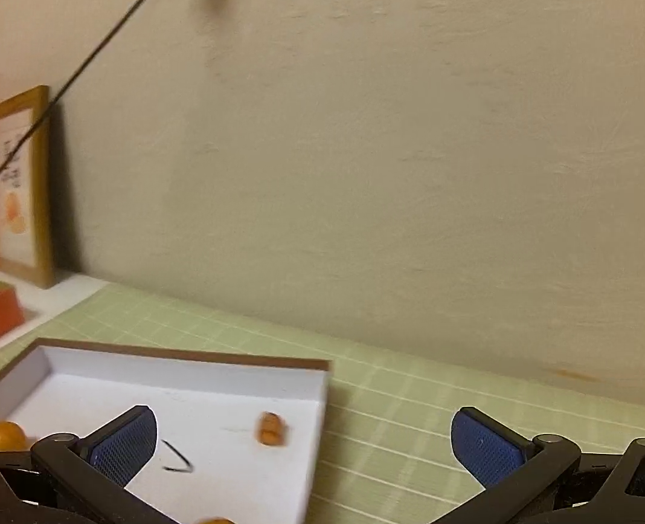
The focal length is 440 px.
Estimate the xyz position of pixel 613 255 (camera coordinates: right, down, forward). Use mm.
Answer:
(275, -12, 363)

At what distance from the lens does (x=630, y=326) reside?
1.215ft

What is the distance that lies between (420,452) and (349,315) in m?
0.211

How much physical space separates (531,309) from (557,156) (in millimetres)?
153

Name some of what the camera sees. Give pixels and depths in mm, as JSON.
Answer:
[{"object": "shallow white box", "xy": [197, 398], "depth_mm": 406}]

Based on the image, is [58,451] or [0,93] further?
[0,93]

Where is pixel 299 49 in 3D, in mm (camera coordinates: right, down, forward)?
(-22, -226, 443)

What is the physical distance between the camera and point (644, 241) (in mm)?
344

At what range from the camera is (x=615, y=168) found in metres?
0.340

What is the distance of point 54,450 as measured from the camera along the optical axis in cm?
7.5

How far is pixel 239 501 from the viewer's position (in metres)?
0.291

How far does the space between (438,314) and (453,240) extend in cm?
8.4

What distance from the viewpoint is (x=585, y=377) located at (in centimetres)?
40.7

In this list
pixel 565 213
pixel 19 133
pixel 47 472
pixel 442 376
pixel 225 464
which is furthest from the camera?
pixel 19 133

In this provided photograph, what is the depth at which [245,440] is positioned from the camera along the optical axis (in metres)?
0.354

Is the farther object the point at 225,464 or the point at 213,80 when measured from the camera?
the point at 213,80

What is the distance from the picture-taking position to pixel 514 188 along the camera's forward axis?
393 mm

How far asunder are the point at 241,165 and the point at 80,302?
12.73 inches
